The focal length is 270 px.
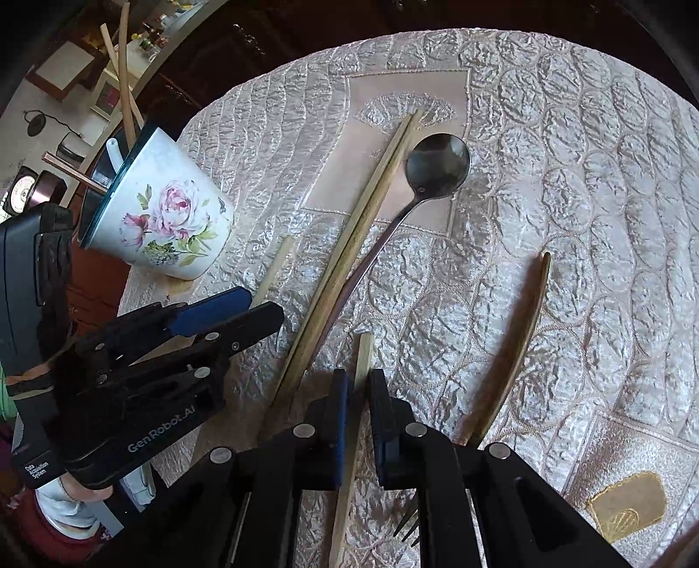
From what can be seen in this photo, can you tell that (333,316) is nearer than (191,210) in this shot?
Yes

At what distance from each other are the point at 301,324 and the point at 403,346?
6.0 cm

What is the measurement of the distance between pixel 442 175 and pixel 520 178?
46mm

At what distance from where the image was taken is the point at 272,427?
13.7 centimetres

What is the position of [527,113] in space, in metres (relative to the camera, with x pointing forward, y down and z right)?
(0.105, -0.121, 0.108)

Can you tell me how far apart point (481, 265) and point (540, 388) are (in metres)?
0.06

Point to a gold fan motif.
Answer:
[624,507]

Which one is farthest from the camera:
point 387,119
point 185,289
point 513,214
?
point 185,289

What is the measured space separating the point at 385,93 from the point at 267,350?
204 mm

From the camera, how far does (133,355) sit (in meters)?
0.12

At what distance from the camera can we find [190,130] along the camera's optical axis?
285mm

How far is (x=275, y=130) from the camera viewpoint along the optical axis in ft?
0.70

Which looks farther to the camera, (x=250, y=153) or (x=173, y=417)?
(x=250, y=153)

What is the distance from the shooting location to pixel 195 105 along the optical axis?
2.129 ft

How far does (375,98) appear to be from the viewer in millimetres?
160

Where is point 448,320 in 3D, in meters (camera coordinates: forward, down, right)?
(0.115, 0.004, 0.043)

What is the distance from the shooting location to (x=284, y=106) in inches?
7.92

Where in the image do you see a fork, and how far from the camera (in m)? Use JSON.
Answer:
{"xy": [511, 349], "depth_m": 0.100}

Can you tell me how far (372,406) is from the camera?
0.10m
